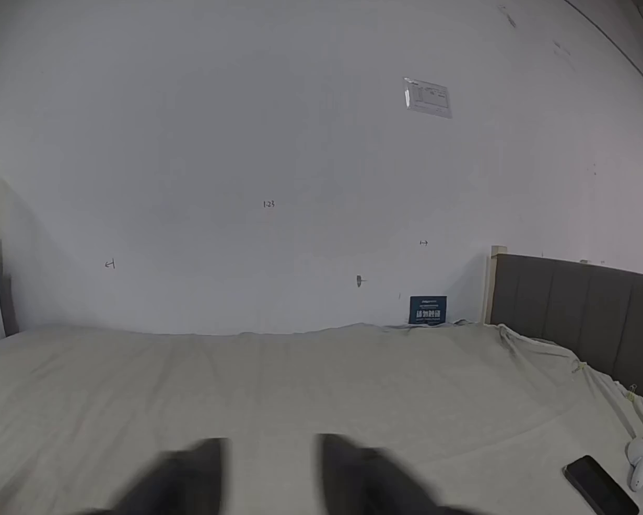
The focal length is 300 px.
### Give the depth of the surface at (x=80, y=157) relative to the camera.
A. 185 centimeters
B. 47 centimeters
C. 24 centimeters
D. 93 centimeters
D.

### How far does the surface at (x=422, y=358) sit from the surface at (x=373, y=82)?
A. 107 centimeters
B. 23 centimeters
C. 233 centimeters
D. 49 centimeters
A.

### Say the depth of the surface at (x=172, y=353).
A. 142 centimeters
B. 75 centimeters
B.

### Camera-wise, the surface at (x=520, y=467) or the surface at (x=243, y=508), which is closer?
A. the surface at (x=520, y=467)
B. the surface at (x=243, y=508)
B.

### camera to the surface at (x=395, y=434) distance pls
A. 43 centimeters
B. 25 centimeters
A.

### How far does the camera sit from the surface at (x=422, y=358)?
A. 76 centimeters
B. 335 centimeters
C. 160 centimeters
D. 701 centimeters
A.

